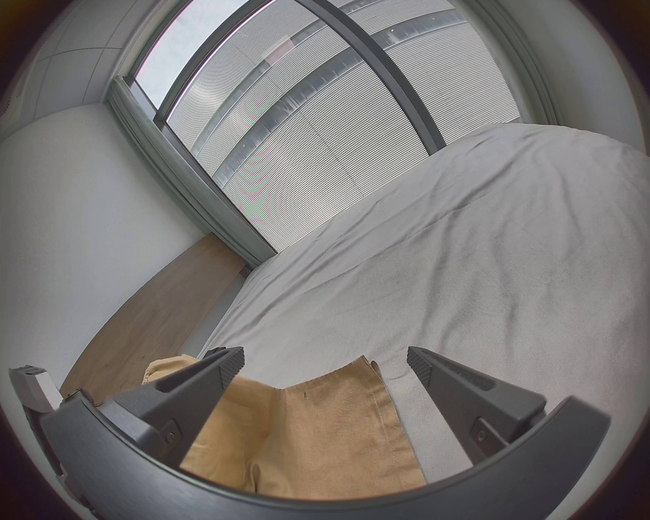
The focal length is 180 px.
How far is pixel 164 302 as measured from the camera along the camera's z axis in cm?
77.6

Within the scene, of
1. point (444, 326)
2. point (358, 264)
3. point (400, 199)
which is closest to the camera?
point (444, 326)

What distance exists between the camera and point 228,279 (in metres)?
1.205

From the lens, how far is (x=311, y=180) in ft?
3.733

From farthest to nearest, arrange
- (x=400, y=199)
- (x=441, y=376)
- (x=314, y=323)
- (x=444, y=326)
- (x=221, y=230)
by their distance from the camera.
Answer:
1. (x=221, y=230)
2. (x=400, y=199)
3. (x=314, y=323)
4. (x=444, y=326)
5. (x=441, y=376)

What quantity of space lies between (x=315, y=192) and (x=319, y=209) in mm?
125

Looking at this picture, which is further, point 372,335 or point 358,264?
point 358,264

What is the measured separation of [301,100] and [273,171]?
507 mm

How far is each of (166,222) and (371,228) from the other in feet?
4.692

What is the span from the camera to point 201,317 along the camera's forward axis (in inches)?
35.88

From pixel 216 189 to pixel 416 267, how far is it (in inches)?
57.25

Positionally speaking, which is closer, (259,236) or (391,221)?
(391,221)

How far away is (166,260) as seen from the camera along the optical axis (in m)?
0.942

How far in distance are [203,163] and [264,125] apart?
60.2 centimetres

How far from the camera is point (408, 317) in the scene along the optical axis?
26.2 cm

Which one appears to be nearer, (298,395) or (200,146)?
(298,395)

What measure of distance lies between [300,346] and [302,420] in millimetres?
168

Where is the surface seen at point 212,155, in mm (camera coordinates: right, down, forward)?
(-862, -802, 1101)

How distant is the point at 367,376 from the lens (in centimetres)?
20.9

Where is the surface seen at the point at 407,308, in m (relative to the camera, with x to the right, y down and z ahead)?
(0.139, 0.081, 0.276)

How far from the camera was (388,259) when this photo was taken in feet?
1.350

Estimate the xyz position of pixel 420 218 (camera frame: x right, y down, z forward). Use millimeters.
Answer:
(265, -116, 450)

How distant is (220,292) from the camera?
43.35 inches
